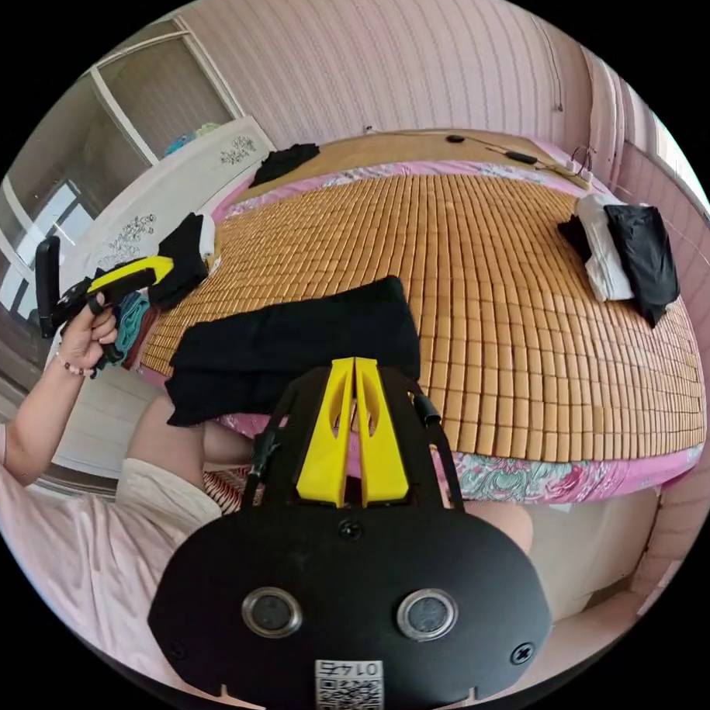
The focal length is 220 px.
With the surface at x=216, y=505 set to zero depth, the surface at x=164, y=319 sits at 38.1 centimetres.
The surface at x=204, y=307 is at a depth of 61.2 centimetres.
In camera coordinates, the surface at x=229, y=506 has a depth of 32.7 centimetres.
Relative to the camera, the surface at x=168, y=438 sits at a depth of 39.1 centimetres.
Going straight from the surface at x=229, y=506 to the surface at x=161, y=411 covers 33.8 centimetres.
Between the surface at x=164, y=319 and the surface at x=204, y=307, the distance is 31.6 centimetres.
